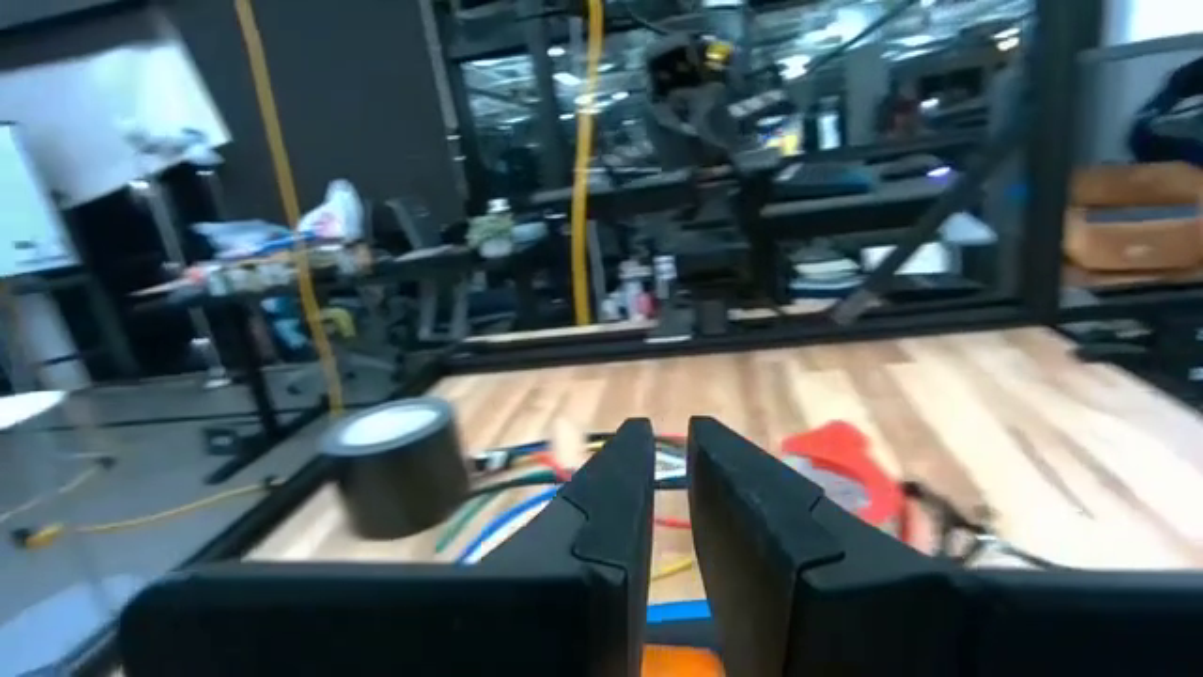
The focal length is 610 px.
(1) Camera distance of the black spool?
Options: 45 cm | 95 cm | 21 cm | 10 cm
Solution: 45 cm
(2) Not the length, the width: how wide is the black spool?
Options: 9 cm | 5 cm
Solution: 9 cm
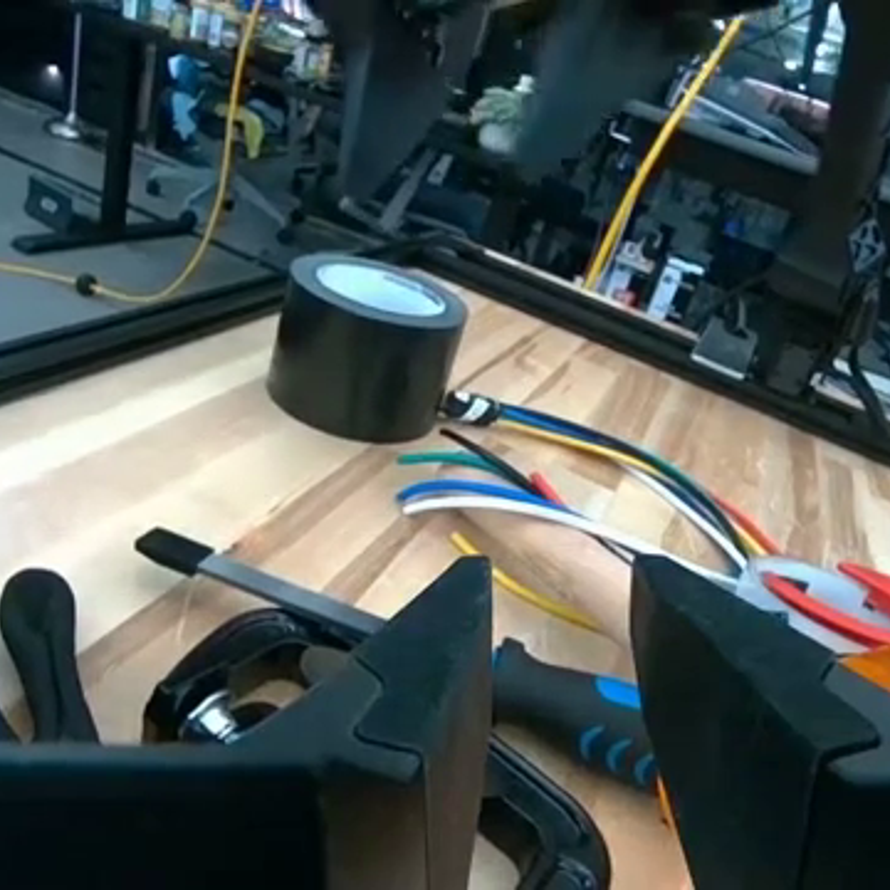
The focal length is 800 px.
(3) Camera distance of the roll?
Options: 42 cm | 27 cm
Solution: 42 cm
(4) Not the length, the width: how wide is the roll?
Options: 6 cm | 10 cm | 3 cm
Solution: 10 cm
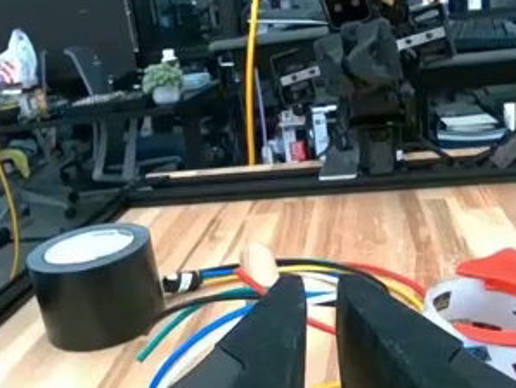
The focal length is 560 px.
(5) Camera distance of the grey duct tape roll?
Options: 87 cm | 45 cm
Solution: 45 cm
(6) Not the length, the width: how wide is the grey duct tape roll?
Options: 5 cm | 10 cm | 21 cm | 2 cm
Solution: 10 cm
